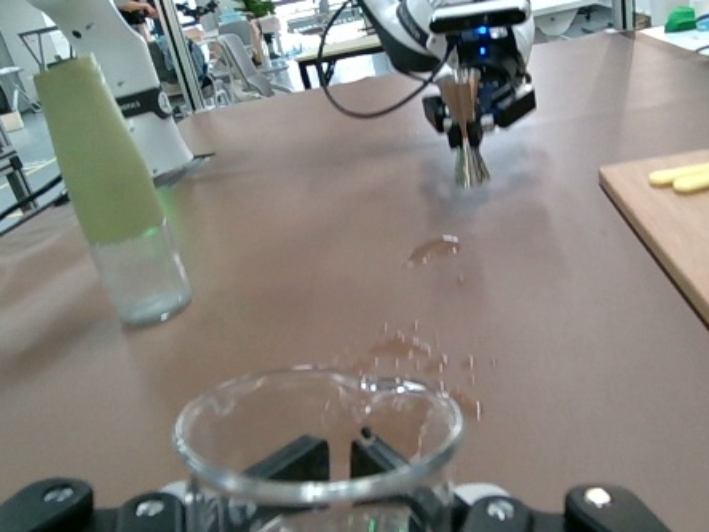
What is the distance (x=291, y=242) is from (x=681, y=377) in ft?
1.42

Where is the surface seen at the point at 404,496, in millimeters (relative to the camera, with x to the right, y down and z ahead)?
(9, 42, 114)

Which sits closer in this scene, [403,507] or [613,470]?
[403,507]

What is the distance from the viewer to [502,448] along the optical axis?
342mm

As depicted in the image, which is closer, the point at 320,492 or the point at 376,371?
the point at 320,492

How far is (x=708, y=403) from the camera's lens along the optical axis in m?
0.34

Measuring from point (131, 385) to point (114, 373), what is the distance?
0.111 feet

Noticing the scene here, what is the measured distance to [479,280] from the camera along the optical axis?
517 mm

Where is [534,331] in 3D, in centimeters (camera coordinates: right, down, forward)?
(12.7, 4.6, 43.3)

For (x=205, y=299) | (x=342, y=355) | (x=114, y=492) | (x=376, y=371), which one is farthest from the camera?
(x=205, y=299)

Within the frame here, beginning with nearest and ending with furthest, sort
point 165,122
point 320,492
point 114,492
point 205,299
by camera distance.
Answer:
1. point 320,492
2. point 114,492
3. point 205,299
4. point 165,122

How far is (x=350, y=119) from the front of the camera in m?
1.22

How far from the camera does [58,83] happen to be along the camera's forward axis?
0.49 metres

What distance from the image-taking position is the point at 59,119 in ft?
1.65

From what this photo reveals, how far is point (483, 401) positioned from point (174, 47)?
1558 millimetres

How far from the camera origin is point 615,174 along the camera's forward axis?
2.011 feet

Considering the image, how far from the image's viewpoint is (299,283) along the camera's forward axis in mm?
588

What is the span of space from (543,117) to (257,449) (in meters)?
0.89

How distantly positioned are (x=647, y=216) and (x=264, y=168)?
64.1cm

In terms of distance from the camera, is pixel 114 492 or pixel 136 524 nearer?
pixel 136 524

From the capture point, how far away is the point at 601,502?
0.10m

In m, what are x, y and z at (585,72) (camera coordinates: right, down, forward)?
(0.449, -0.376, 1.159)

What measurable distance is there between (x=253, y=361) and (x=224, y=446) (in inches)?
13.85
